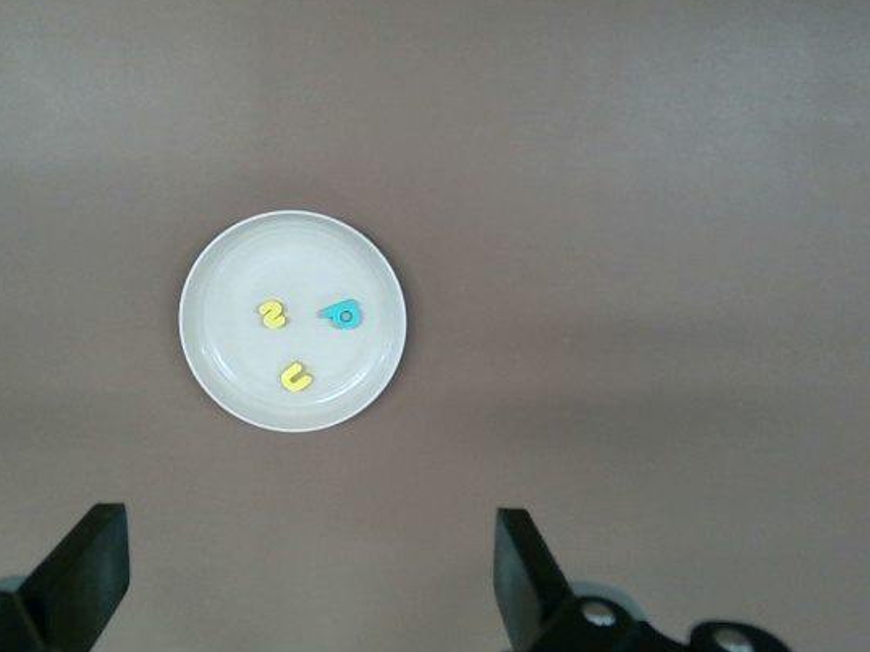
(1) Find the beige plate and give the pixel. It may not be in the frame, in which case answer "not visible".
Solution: (209, 364)
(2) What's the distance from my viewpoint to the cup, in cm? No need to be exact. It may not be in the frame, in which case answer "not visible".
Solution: not visible
